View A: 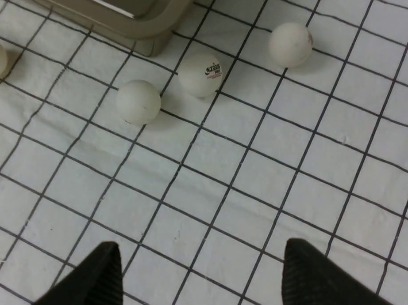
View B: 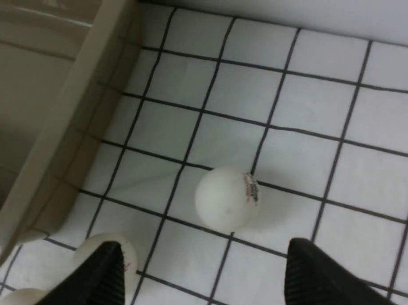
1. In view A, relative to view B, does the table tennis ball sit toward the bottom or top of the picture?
Top
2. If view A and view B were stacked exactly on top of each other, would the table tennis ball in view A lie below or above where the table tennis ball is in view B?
Above
